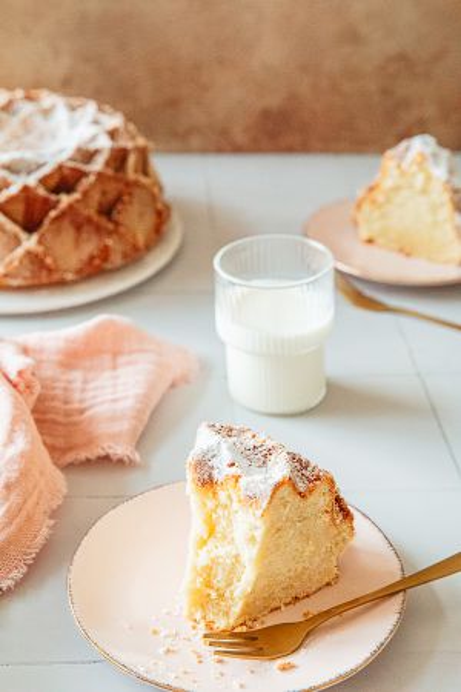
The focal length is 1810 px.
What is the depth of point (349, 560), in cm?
94.8
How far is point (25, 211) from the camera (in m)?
1.239
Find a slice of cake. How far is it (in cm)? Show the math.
Position in the image: (257, 526)
Edges: (252, 620), (260, 435)
Span in pixels = √((260 − 252)² + (620 − 435)²) = 185 px
Actual span ≈ 9.4 cm
Depth = focal length × actual span ÷ span in pixels = 1810 × 9.4 ÷ 185 = 92.0 cm
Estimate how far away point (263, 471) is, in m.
0.917
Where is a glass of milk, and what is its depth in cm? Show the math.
Position in the image: (275, 320)
Edges: (271, 236), (278, 412)
Span in pixels = √((278 − 271)² + (412 − 236)²) = 176 px
Actual span ≈ 10.8 cm
Depth = focal length × actual span ÷ span in pixels = 1810 × 10.8 ÷ 176 = 111.1 cm
